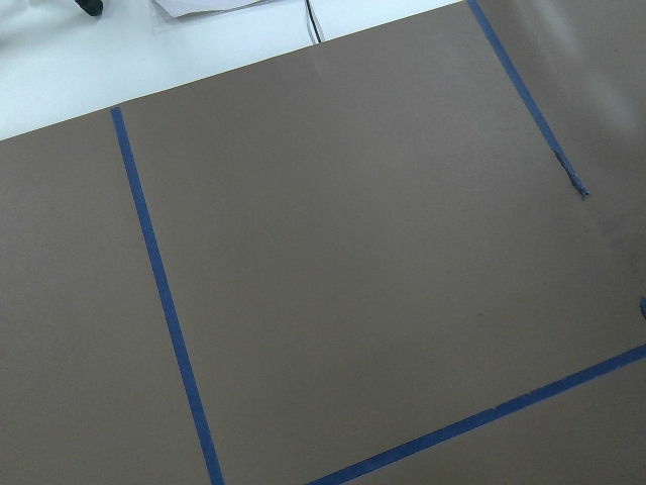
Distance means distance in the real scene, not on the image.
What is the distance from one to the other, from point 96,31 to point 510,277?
0.593 metres

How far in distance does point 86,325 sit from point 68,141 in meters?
0.188

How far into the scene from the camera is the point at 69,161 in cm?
46.2

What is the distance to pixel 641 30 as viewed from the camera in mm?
514

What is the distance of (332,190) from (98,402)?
0.279m

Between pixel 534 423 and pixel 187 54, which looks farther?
pixel 187 54

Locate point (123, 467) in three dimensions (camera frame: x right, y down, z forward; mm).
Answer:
(-163, 181, 383)

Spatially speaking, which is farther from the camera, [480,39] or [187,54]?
[187,54]

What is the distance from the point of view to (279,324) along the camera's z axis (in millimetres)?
417

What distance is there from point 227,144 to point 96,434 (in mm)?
285

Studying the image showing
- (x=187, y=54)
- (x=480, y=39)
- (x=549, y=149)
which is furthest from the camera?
(x=187, y=54)

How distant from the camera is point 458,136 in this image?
47.3cm

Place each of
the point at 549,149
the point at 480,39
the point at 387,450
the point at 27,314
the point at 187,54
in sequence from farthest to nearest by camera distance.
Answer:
the point at 187,54 > the point at 480,39 > the point at 549,149 > the point at 27,314 > the point at 387,450

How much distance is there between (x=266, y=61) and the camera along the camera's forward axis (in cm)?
49.8

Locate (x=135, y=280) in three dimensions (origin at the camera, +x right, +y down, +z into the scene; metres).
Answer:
(-0.171, 0.032, 0.428)

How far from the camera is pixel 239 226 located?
444mm

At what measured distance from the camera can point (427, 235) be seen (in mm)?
443

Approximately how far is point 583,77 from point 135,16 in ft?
1.823

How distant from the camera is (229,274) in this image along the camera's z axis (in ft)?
1.412

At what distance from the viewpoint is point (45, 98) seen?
0.587 meters

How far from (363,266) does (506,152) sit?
187 millimetres

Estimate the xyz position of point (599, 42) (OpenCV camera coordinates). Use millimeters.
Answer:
(300, -220, 508)

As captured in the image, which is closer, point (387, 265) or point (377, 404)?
point (377, 404)
